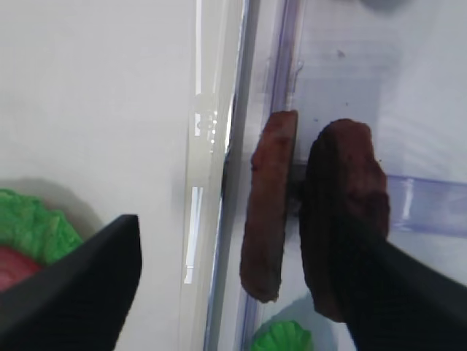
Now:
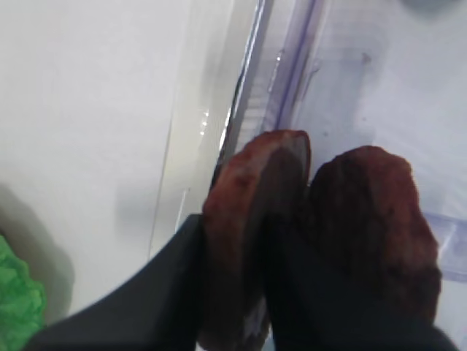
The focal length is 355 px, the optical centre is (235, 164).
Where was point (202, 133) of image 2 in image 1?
[213, 130]
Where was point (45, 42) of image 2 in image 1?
[88, 73]
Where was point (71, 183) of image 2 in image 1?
[116, 181]
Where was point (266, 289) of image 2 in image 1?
on the gripper
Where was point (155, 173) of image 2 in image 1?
[180, 166]
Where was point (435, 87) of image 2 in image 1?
[402, 69]
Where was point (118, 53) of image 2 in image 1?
[143, 74]
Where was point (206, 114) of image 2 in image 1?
[215, 112]
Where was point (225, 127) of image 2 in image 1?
[232, 123]
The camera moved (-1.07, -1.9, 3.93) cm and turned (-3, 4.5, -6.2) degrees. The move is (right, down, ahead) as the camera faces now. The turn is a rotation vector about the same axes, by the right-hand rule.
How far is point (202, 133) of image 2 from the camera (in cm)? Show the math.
In image 1: (213, 130)
Lens distortion: small
Without the rotation = (213, 130) rotated by (3, -4.5, 6.2) degrees = (190, 107)
Shift in y = 107 - 133 = -26 px
Pixels from centre = 107 - 164 = -57 px
Depth = (focal length × move down - pixels from centre × move ahead) / shift = (355 × (-1.9) - (-57) × 3.93) / (-26) = (-674.5 - (-224.01)) / (-26) = -450.49 / (-26) = 17.3 cm
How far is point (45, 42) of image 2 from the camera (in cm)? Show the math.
In image 1: (88, 73)
Lens distortion: small
Without the rotation = (88, 73) rotated by (3, -4.5, 6.2) degrees = (64, 31)
Shift in x = 64 - 45 = 19 px
Pixels from centre = 64 - 235 = -171 px
Depth = (focal length × move right - pixels from centre × move ahead) / shift = (355 × (-1.07) - (-171) × 3.93) / 19 = (-379.85 - (-672.03)) / 19 = 292.18 / 19 = 15.4 cm
